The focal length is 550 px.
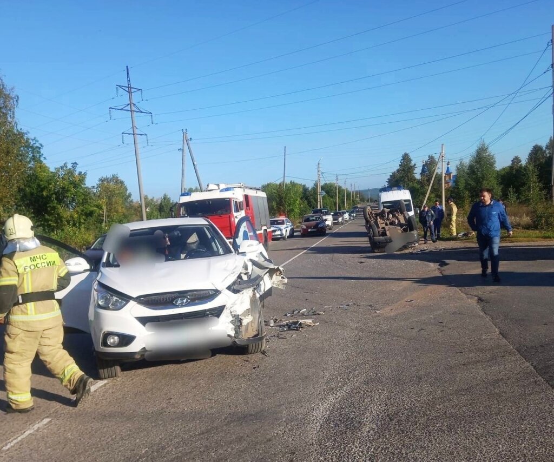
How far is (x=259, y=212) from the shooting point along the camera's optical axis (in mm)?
24641

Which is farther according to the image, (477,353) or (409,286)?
(409,286)

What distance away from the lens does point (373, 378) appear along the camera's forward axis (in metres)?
5.56

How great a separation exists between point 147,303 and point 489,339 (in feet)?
13.7

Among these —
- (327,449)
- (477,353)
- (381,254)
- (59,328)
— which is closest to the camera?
(327,449)

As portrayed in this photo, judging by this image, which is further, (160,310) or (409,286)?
(409,286)

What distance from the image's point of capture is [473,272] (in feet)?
42.8

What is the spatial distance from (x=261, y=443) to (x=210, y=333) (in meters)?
1.65

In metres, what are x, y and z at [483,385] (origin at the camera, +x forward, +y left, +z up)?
(5.14, -1.95, -1.45)

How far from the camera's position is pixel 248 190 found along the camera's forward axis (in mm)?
23000

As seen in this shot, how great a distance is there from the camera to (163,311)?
5.52m

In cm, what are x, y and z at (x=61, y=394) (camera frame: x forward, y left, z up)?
(568, 224, -170)

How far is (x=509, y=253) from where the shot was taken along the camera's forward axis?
15930 millimetres

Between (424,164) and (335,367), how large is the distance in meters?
57.8

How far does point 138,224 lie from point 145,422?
140 inches

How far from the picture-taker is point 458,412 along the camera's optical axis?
451 cm

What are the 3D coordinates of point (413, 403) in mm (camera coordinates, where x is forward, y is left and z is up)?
(4766, -1189, -1510)

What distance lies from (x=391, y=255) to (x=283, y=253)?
587 cm

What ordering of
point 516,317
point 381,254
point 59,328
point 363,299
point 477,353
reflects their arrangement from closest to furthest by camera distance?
1. point 59,328
2. point 477,353
3. point 516,317
4. point 363,299
5. point 381,254

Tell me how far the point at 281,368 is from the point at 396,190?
77.1 ft

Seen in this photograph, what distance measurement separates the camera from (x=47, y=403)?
540cm

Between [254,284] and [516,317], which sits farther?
[516,317]

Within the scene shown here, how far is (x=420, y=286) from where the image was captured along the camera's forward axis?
1152 cm
